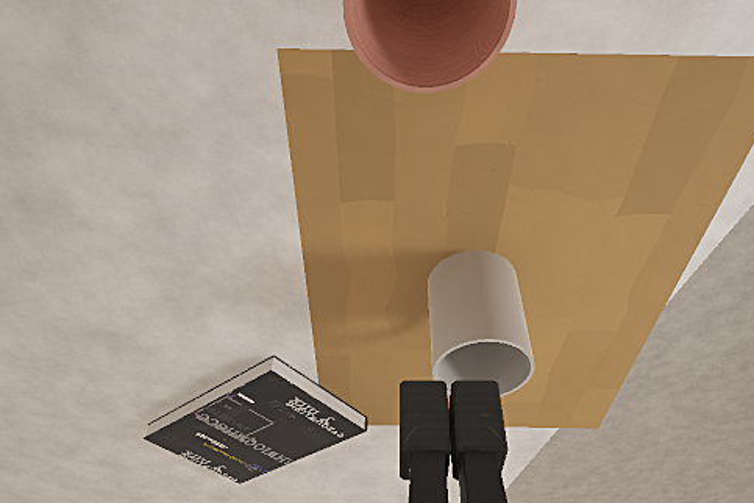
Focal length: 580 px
Lateral shift needed to align the end effector with the mug seen at x=473, y=314?
Answer:
right by 5.4 cm
State the distance between the gripper fingertips and the cup seen at x=430, y=8.
Answer:
29.6 cm
Report the distance the point at x=380, y=74 lies ahead of the fingertips along the gripper's heading.
Answer:
21.9 cm
lateral offset of the point at x=380, y=74 from the gripper fingers?
Answer:
left by 1.7 cm
